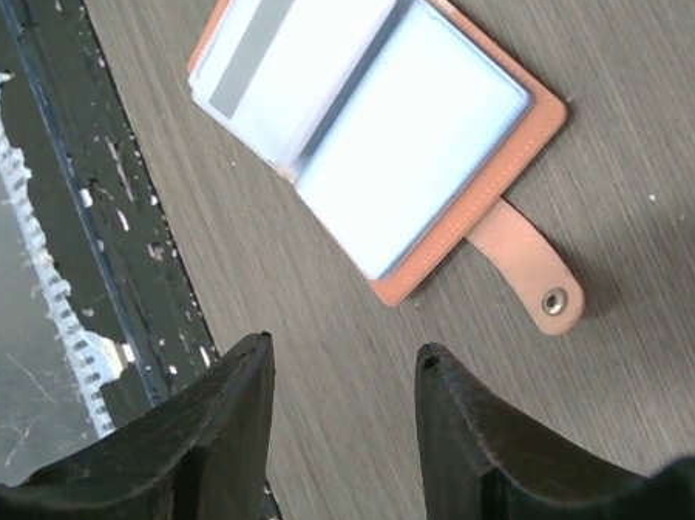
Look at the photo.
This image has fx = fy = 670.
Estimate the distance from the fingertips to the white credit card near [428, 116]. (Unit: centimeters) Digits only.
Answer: 13.3
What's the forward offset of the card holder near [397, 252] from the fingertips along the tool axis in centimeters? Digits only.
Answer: 9.7
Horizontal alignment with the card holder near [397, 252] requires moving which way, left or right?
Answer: right
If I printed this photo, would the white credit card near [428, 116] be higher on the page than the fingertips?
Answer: yes
